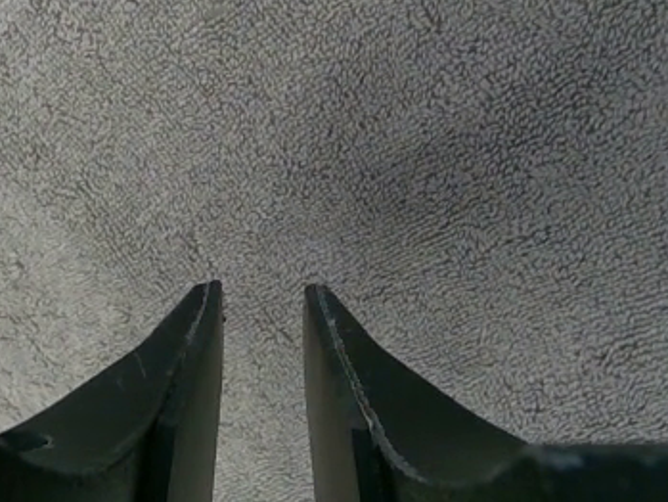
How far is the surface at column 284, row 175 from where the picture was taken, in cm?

Its depth is about 17.8 centimetres.

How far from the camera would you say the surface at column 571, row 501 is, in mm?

Estimated at 35 millimetres.

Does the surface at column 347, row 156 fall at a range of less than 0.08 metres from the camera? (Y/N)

N

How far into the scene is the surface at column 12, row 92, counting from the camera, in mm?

Somewhere near 181 millimetres.

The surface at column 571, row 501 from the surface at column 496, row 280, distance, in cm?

14.8 centimetres

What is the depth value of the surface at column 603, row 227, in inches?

About 6.6 inches.

